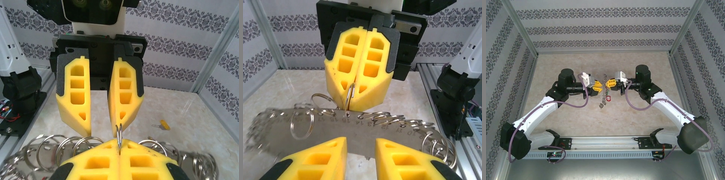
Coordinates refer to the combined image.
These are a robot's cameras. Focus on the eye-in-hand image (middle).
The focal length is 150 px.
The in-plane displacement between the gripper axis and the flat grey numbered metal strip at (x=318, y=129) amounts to 31 millimetres left and 2 millimetres up.
